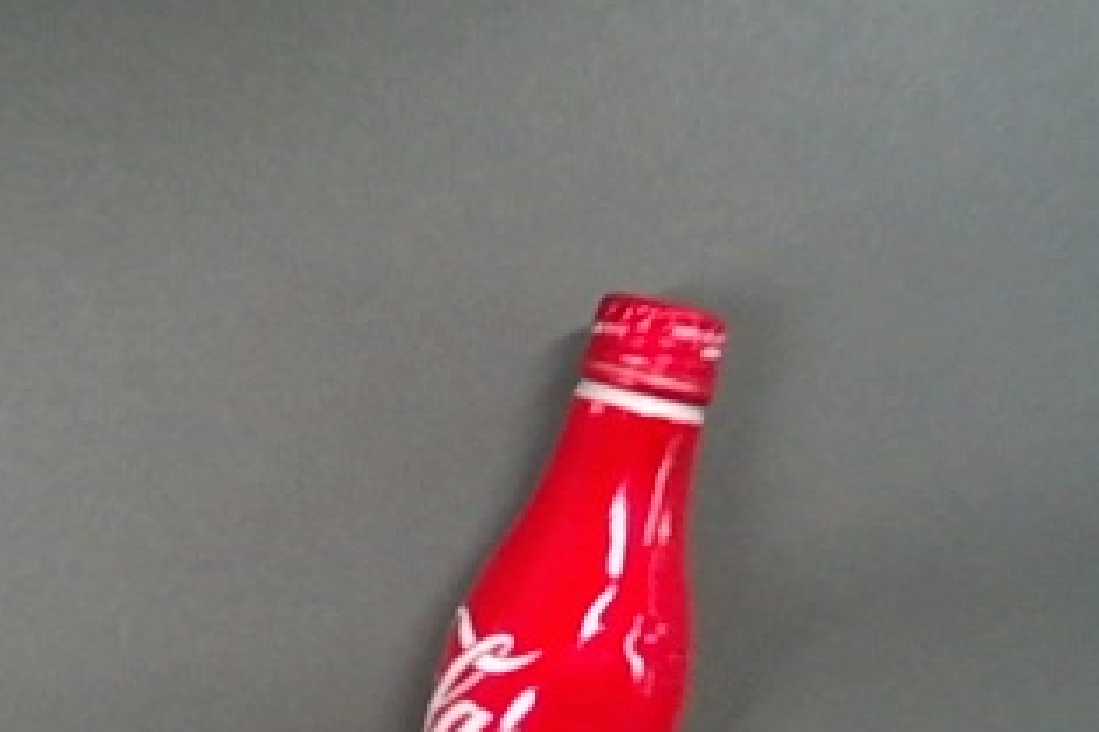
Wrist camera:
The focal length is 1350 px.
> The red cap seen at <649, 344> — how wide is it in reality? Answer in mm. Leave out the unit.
18
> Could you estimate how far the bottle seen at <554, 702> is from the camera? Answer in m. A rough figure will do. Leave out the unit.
0.27
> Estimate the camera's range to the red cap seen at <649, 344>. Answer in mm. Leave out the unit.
269
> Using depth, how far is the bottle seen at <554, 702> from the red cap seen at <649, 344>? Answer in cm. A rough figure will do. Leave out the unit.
7
